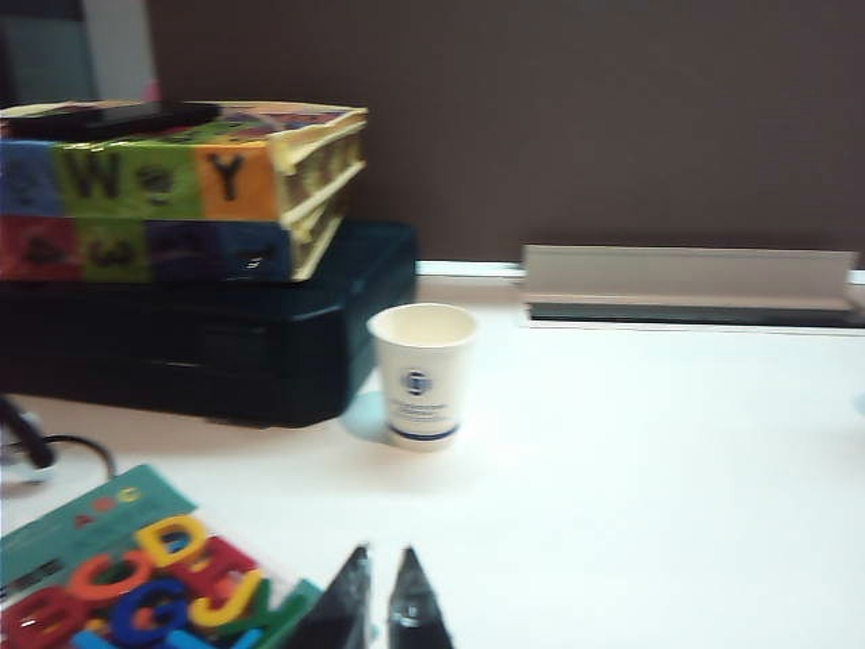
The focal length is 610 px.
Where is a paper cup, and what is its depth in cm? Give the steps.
Location: (425, 392)
Edges: (417, 303), (447, 444)
Span in pixels = √((447 − 417)² + (444 − 303)²) = 144 px
Physical span ≈ 10.1 cm
Distance = focal length × physical span ÷ span in pixels = 610 × 10.1 ÷ 144 = 42.8 cm
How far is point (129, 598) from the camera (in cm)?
25.7
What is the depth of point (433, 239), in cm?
73.3
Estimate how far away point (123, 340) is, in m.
0.443
